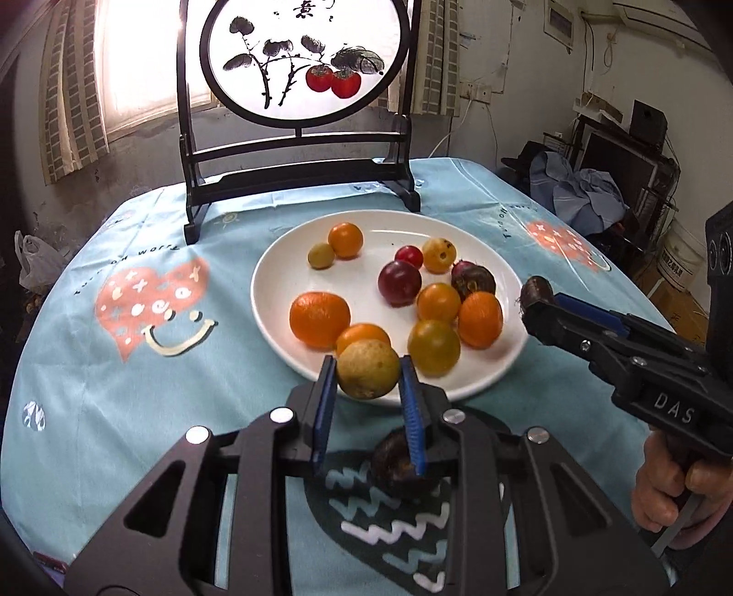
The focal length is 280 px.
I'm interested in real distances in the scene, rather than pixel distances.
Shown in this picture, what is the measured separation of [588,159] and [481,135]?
63.8 cm

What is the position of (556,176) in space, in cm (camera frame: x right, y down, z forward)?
(80.9, -48.5, 92.8)

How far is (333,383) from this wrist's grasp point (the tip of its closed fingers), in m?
0.03

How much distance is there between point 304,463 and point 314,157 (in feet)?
3.52

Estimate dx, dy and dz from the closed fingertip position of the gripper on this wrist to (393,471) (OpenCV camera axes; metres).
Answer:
(0.016, 0.070, 0.008)

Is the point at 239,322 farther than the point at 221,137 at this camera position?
No

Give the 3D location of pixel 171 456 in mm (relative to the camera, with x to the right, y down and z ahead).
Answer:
(-54, 46, 54)

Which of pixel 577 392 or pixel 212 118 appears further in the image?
pixel 212 118

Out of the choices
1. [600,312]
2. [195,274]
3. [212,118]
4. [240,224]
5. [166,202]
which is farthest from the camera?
[212,118]

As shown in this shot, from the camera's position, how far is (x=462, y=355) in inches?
8.61

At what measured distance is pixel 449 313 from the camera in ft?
0.72

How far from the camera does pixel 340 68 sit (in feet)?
1.01

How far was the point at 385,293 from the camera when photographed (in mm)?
248

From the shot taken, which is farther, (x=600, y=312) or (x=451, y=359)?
(x=451, y=359)

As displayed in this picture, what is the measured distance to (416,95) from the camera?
0.75 m

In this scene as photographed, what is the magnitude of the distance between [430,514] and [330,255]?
0.25 metres

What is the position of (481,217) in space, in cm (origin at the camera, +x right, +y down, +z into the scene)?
(18.5, -11.8, 41.4)

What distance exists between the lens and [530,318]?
0.13 m

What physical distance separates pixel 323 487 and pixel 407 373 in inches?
4.08

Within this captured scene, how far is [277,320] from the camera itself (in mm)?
216

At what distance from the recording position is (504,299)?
259 mm

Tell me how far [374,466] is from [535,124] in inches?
62.85

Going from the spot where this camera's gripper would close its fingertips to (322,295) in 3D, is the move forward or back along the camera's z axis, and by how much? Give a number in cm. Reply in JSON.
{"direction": "forward", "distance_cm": 7.5}

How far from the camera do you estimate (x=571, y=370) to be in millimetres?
210

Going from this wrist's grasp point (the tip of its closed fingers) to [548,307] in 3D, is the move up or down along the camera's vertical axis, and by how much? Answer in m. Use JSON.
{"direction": "up", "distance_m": 0.026}

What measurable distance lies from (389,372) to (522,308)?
0.274 feet

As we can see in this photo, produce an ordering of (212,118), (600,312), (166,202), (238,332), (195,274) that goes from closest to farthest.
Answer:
1. (600,312)
2. (238,332)
3. (195,274)
4. (166,202)
5. (212,118)
